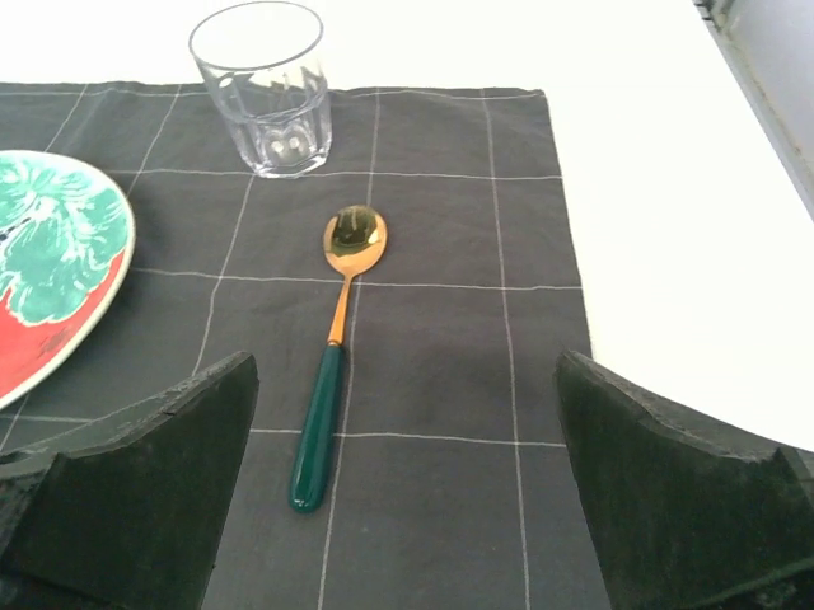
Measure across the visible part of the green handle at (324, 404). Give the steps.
Actual size ≈ 8.6 cm
Edges: (303, 512), (336, 344)
Apparent size = √((336 − 303)² + (512 − 344)²) = 171 px
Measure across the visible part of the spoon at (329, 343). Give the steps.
Actual size ≈ 17.5 cm
Edges: (290, 504), (363, 206)
Apparent size = √((363 − 290)² + (504 − 206)²) = 307 px
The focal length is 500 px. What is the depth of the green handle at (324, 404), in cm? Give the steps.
Distance from the camera = focal length × actual size ÷ apparent size = 500 × 8.6 ÷ 171 = 25.1 cm
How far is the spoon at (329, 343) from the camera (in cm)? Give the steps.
Distance from the camera = focal length × actual size ÷ apparent size = 500 × 17.5 ÷ 307 = 28.5 cm
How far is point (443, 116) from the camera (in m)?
0.39
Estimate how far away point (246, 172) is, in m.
0.36
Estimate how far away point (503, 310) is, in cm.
29.0
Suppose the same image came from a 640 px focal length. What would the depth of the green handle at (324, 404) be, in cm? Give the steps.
Distance from the camera = focal length × actual size ÷ apparent size = 640 × 8.6 ÷ 171 = 32.2 cm
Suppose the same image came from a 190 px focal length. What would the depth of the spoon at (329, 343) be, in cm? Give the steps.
Distance from the camera = focal length × actual size ÷ apparent size = 190 × 17.5 ÷ 307 = 10.8 cm
